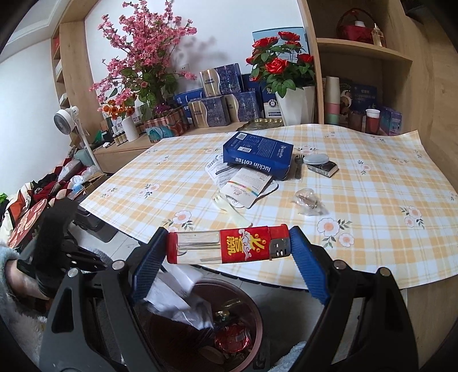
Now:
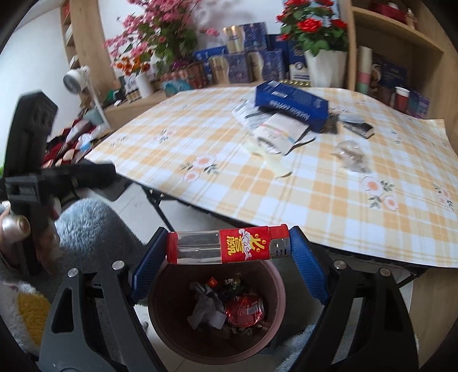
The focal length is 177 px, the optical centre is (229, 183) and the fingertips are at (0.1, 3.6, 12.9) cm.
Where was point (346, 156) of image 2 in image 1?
[302, 204]
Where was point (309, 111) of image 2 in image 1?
[270, 163]
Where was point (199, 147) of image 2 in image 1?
[178, 203]
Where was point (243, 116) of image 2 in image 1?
[214, 172]
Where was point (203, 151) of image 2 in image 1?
[181, 207]
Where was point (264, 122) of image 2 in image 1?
[231, 179]
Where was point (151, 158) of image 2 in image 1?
[138, 213]
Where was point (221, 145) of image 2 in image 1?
[196, 201]
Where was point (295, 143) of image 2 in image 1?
[258, 196]
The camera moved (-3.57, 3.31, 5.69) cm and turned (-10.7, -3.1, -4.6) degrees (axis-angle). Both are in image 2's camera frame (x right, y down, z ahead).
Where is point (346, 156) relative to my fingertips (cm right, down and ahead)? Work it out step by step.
Match in image 1: (302, 204)
Lens distortion: too large to triangulate
Estimated depth ~ 21.5 cm
Right of the camera ~ 17.1 cm
Down from the camera ~ -3.9 cm
From the fingertips = (right, down, depth) - fingertips = (17.1, -3.9, 21.5) - (0.1, 3.6, 12.9) = (17.0, -7.5, 8.6) cm
Between the fingers? no
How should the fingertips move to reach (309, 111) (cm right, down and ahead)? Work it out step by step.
Match in image 1: (270, 163)
Lens distortion: too large to triangulate
Estimated depth ~ 27.7 cm
Right of the camera ~ 14.4 cm
Down from the camera ~ -13.1 cm
From the fingertips = (right, down, depth) - fingertips = (14.4, -13.1, 27.7) - (0.1, 3.6, 12.9) = (14.3, -16.7, 14.8) cm
Between the fingers? no
